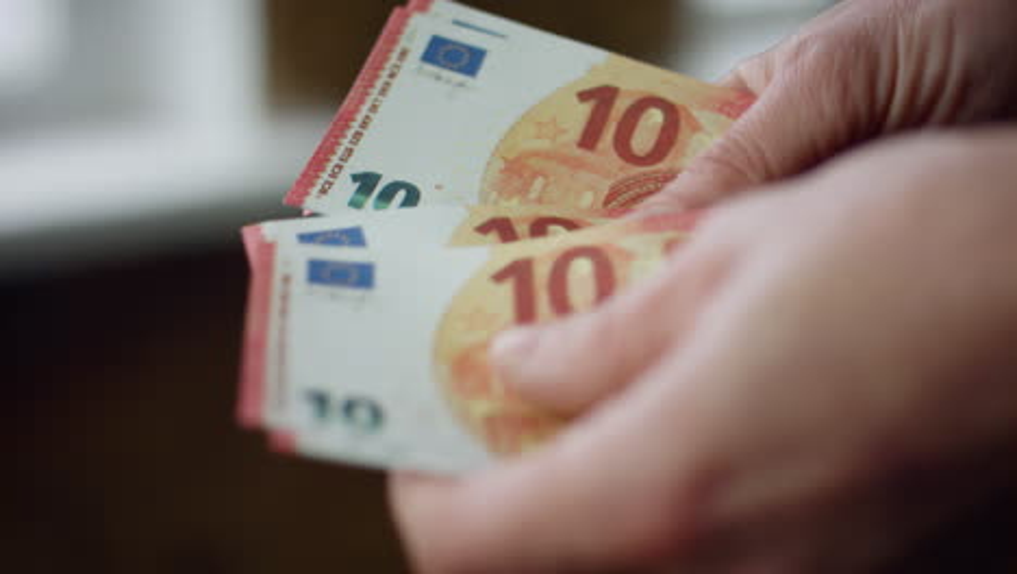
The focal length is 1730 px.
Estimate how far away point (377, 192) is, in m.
0.509
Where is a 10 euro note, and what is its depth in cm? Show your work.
Position in the image: (424, 338)
Opposite edges: (242, 398), (685, 233)
Size in pixels = sqrt((685 - 242)**2 + (398 - 233)**2) = 473 px
Actual size ~ 11.5 cm
Distance from the camera = focal length * actual size / size in pixels = 1730 * 11.5 / 473 = 42.1 cm
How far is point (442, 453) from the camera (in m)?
0.392
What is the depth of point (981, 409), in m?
0.353
